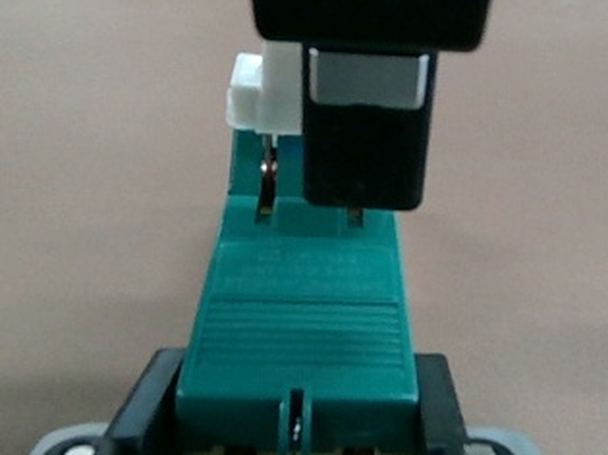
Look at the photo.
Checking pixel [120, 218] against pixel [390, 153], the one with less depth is pixel [390, 153].
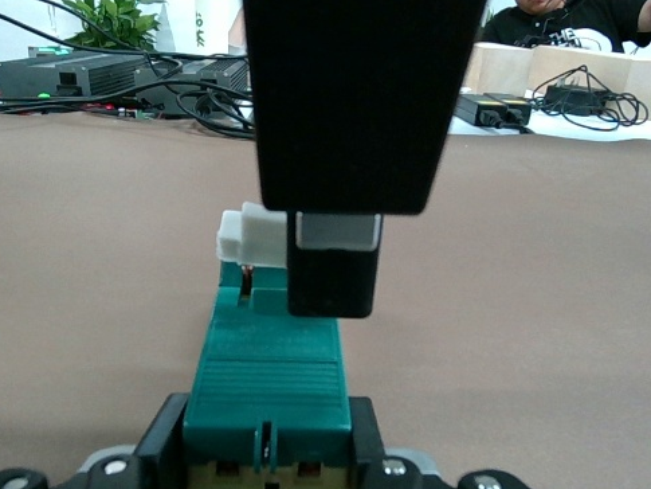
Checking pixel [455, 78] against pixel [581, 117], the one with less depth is pixel [455, 78].
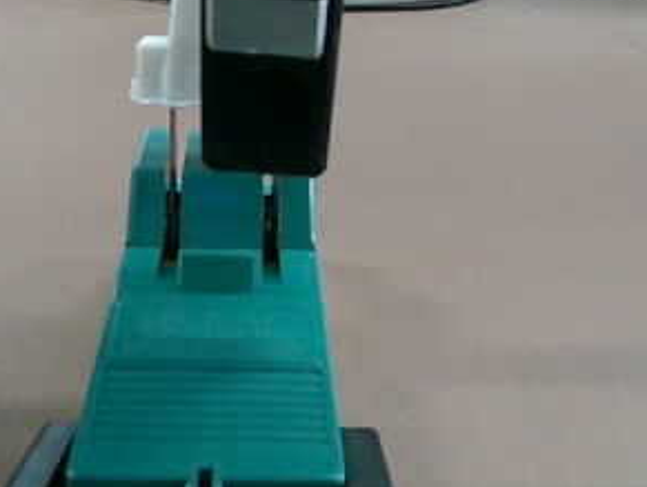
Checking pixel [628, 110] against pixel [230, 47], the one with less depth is pixel [230, 47].
